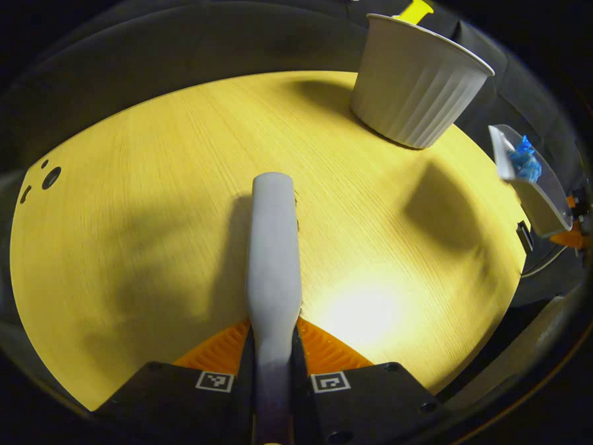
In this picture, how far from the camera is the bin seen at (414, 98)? 20 centimeters.
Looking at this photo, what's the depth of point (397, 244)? 21 centimeters.
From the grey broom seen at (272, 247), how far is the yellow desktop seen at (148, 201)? 17 centimeters.
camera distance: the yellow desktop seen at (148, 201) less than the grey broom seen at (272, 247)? No.
